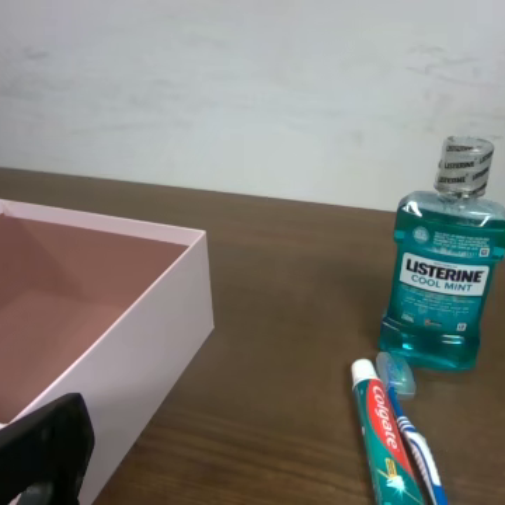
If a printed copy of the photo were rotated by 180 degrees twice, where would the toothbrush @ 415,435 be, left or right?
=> right
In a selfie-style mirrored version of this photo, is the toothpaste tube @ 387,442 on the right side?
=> no
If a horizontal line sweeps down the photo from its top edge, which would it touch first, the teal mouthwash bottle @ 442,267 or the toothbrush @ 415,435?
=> the teal mouthwash bottle
